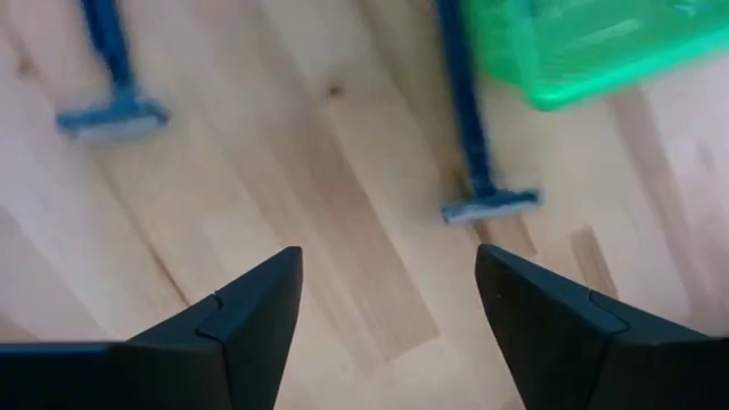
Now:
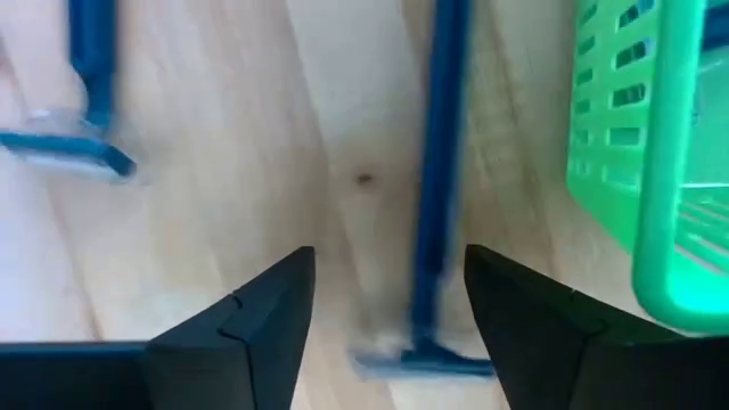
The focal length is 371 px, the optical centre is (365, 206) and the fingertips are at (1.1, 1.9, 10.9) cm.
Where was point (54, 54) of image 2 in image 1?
[68, 49]
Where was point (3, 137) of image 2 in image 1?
[60, 119]
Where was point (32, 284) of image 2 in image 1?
[98, 240]
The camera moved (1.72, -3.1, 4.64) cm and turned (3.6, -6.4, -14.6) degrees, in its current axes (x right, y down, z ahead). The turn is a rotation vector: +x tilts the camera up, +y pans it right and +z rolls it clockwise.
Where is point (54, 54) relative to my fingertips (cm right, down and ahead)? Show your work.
Match in image 1: (68, 49)
Lens distortion: small
Without the rotation = (68, 49) rotated by (-3.6, 6.4, 14.6) degrees = (177, 28)
Parallax in x = 177 - 54 = 123 px
Pixels from centre = 177 - 365 = -188 px
Depth = (focal length * move right - pixels from centre * move ahead) / parallax = (371 * 1.72 - (-188) * 4.64) / 123 = (638.12 - (-872.32)) / 123 = 1510.44 / 123 = 12.3 cm
Right of the camera ≈ -10.5 cm
Down from the camera ≈ -5.1 cm
From the fingertips = (right, down, depth) - fingertips = (-10.5, -5.1, 12.3) - (1.1, 1.9, 10.9) = (-11.6, -7.0, 1.4) cm
Is that point where the fingertips would close? no
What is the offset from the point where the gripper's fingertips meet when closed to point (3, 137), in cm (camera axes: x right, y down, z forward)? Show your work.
Match in image 1: (60, 119)
Lens distortion: small
Without the rotation = (60, 119) rotated by (-3.6, 6.4, 14.6) degrees = (153, 87)
Parallax in x = 153 - 3 = 150 px
Pixels from centre = 153 - 365 = -212 px
Depth = (focal length * move right - pixels from centre * move ahead) / parallax = (371 * 1.72 - (-212) * 4.64) / 150 = (638.12 - (-983.68)) / 150 = 1621.8 / 150 = 10.8 cm
Right of the camera ≈ -10.7 cm
Down from the camera ≈ -2.0 cm
From the fingertips = (right, down, depth) - fingertips = (-10.7, -2.0, 10.8) - (1.1, 1.9, 10.9) = (-11.8, -3.9, -0.1) cm
Is that point where the fingertips would close? no
